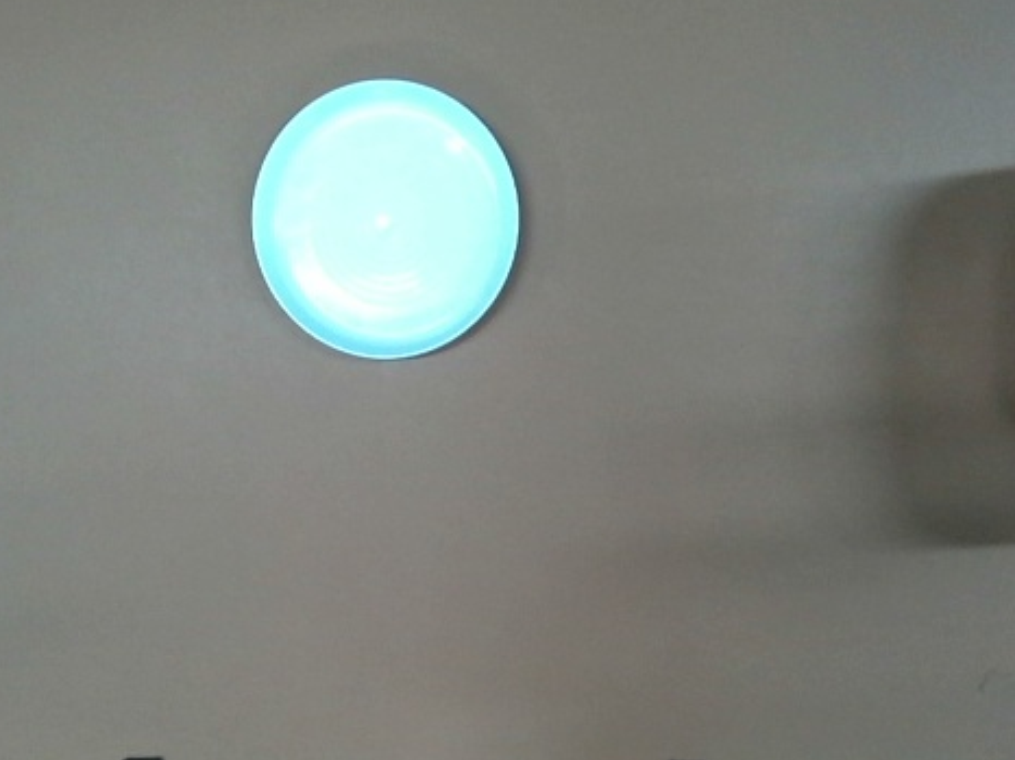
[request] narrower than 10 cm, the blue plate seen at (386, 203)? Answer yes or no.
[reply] no
